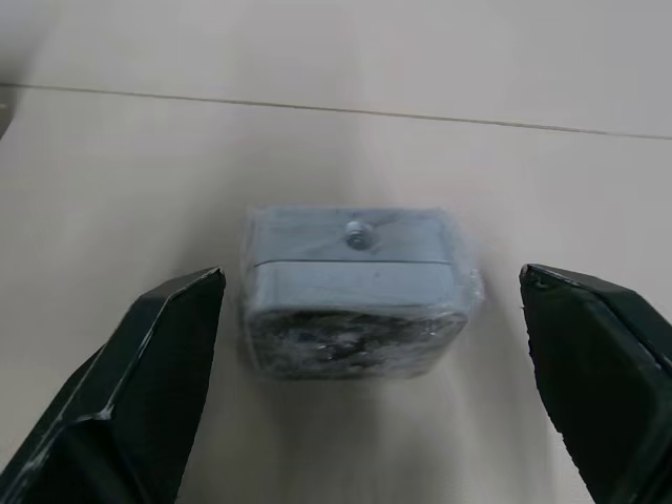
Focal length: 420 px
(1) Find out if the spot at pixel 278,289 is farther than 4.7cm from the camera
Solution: yes
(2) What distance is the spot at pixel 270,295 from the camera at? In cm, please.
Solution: Looks like 8.1cm.
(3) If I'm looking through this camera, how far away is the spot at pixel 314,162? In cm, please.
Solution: About 14.9cm from the camera.
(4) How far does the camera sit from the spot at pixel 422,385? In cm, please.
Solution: Maybe 10.3cm.
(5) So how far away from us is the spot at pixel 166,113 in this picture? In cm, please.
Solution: 15.5cm or so.
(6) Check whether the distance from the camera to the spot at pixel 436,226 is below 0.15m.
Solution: yes
